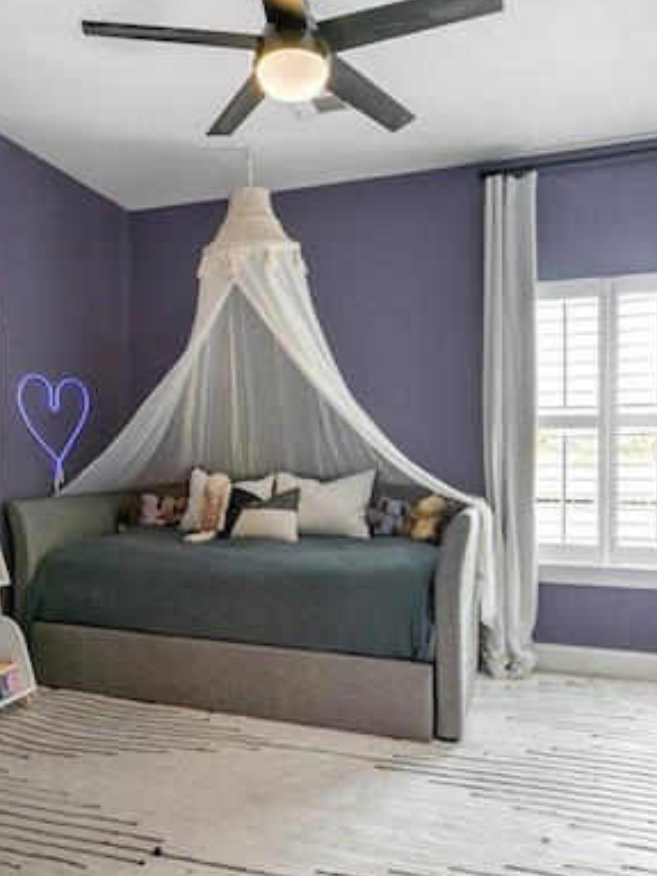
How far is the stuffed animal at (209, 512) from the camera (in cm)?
354.9
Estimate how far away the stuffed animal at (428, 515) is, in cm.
335.5
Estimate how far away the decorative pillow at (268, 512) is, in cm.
339.1
